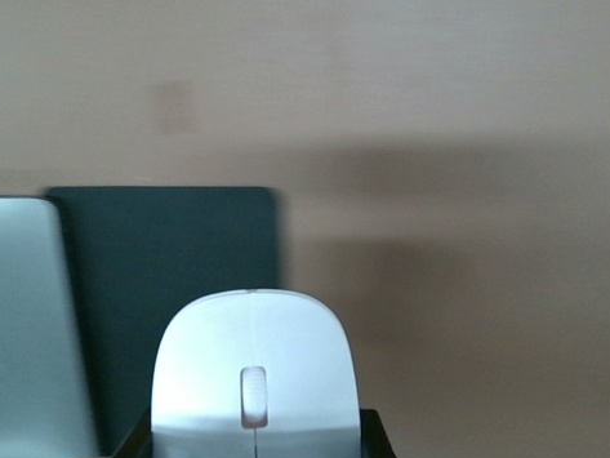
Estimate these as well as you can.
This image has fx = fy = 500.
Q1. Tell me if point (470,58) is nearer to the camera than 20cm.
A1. No

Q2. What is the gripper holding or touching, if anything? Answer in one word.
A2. Mouse

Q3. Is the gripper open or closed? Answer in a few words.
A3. Partly open, around an object

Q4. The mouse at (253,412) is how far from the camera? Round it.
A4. I'd say 13cm.

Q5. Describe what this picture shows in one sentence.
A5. A white computer mouse with a scroll wheel sits between black gripper fingers at the bottom, with a dark rectangular mat and the rounded corner of a silver object to the left on a light brown surface.

